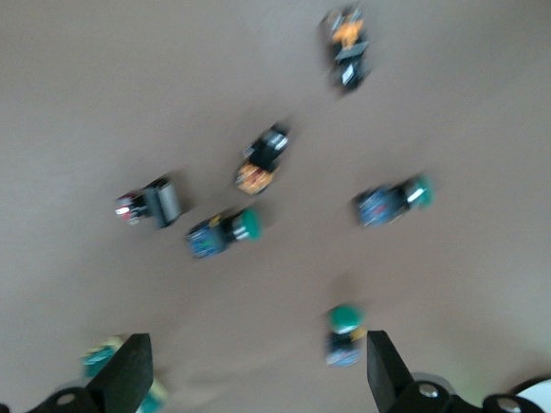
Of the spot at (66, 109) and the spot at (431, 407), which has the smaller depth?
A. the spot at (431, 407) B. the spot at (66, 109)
A
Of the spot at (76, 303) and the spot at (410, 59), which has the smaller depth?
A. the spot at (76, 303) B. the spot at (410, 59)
B
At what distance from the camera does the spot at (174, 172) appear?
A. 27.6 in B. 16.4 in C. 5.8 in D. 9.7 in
B
